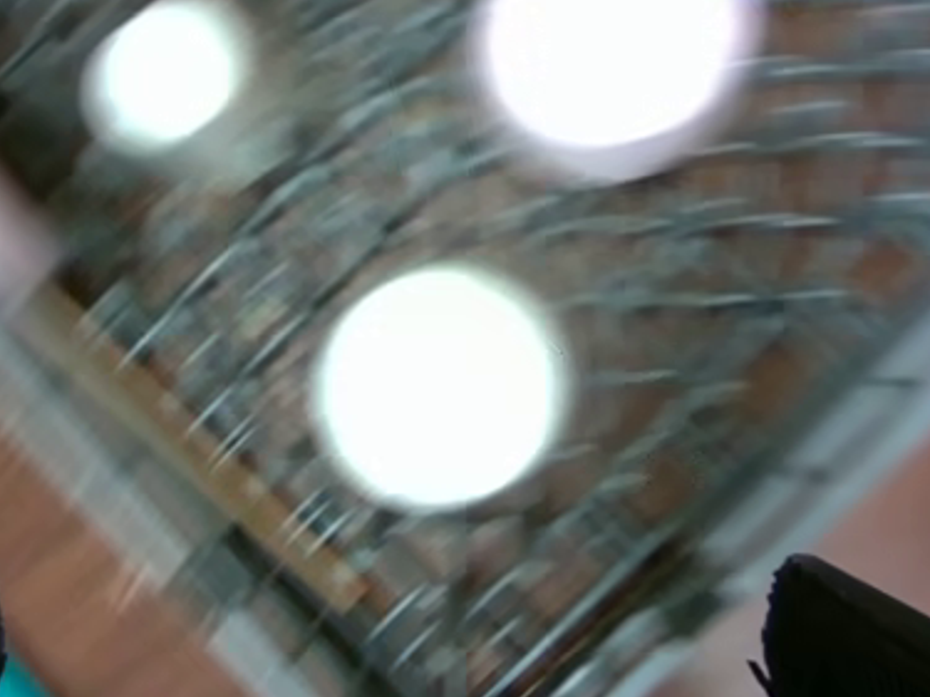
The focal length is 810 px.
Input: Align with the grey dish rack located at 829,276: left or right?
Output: I'm going with right.
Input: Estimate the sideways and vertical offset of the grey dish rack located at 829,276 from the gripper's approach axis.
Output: Move the gripper 21.7 centimeters to the right and 7.9 centimeters down.
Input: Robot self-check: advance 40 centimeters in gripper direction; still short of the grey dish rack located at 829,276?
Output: Nope.
